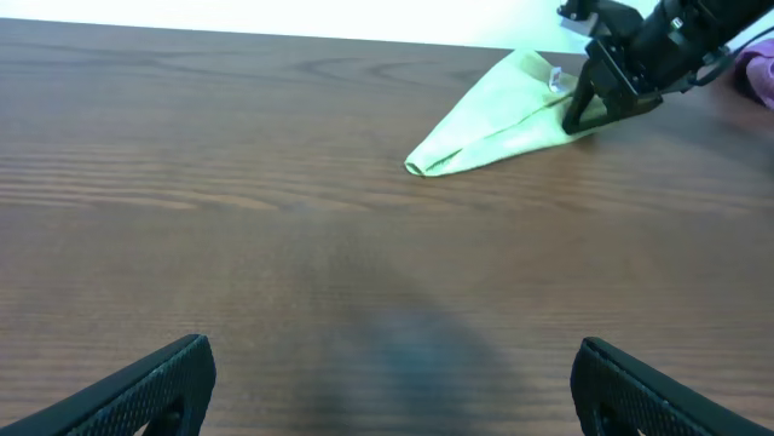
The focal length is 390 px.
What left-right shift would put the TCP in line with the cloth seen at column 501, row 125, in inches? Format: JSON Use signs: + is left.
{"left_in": -4.5}
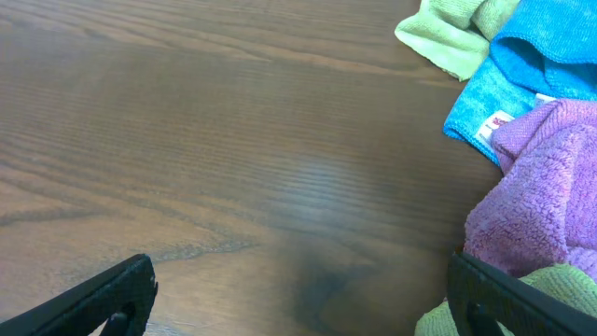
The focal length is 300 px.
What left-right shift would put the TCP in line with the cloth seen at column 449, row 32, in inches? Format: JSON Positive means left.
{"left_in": -5.8}
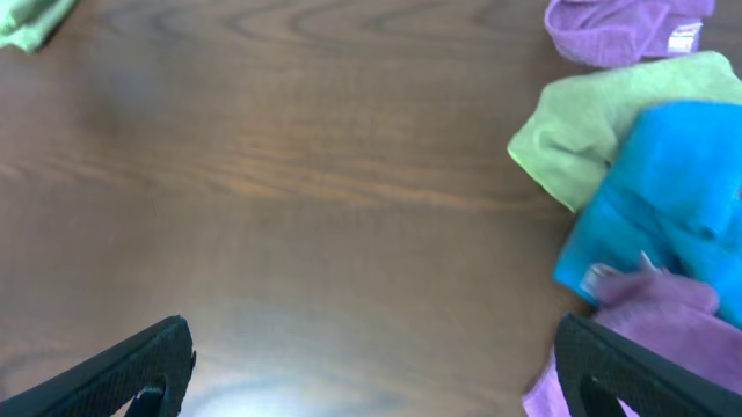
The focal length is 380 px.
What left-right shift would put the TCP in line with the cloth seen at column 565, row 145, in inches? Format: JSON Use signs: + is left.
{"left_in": -7.3}
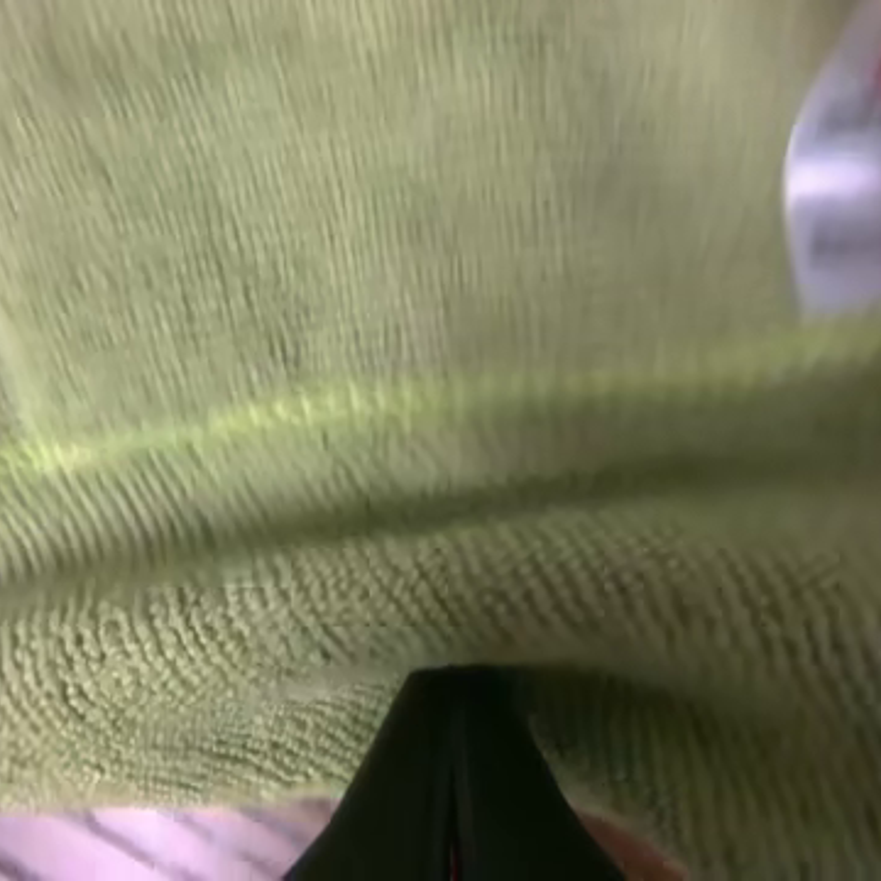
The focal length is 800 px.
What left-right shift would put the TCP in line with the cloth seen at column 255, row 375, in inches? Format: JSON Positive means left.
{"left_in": 0.9}
